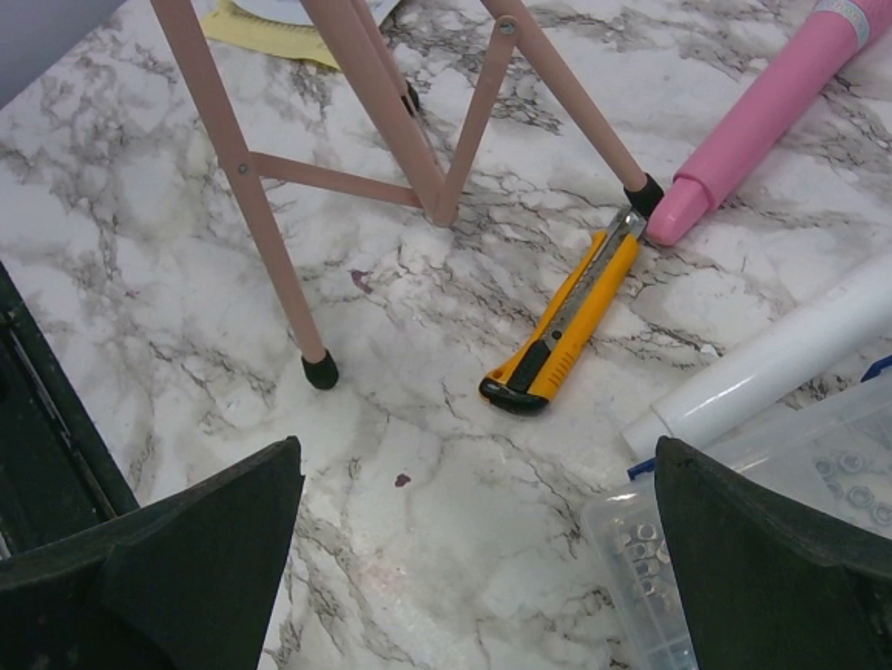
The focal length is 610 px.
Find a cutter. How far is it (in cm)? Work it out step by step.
Location: (564, 318)
Endpoints: (503, 407), (644, 228)
Span in pixels = sqrt((644 - 503)^2 + (407 - 228)^2) = 228 px
Physical span: about 13.8 cm
Distance = focal length * physical span / span in pixels = 610 * 13.8 / 228 = 36.9 cm
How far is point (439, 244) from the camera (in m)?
0.410
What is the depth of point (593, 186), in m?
0.394
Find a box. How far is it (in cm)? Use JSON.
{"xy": [852, 479], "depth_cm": 27.6}
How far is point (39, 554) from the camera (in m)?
0.082
